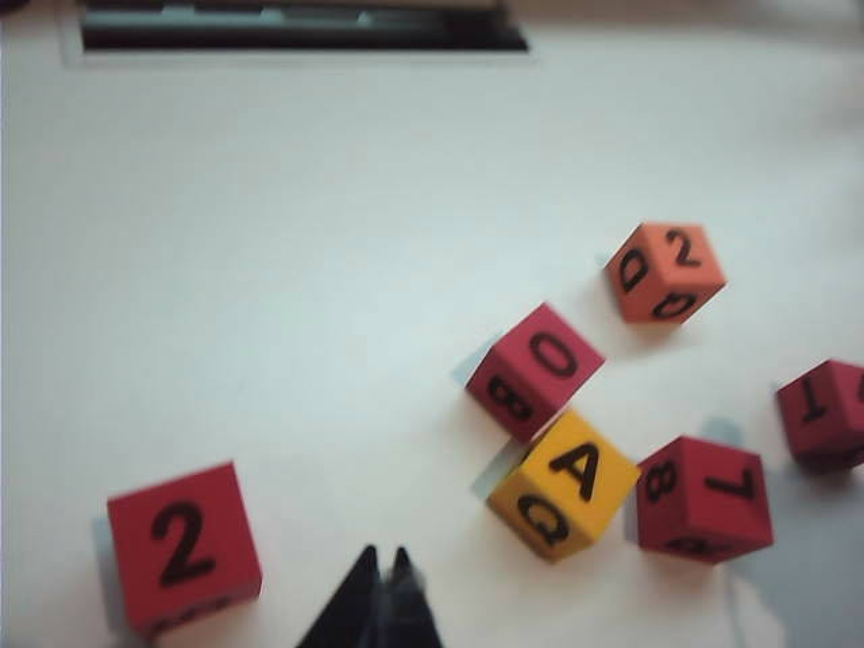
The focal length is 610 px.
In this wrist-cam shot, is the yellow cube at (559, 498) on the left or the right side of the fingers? right
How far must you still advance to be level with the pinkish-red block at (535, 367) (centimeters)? roughly 22.3 cm
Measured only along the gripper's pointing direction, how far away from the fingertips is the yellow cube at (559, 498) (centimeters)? roughly 16.1 cm
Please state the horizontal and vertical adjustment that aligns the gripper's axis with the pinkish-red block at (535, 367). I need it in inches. right 2.3 in, then down 4.2 in
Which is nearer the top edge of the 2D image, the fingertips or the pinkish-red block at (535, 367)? the pinkish-red block at (535, 367)
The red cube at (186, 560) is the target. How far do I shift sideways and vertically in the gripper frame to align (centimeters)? left 9.4 cm, then down 12.2 cm
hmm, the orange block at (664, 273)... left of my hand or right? right
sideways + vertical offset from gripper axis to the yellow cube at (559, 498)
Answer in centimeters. right 6.5 cm, then down 14.3 cm
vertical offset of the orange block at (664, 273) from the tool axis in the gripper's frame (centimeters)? down 8.8 cm
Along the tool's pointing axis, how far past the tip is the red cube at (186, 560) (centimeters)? roughly 10.4 cm
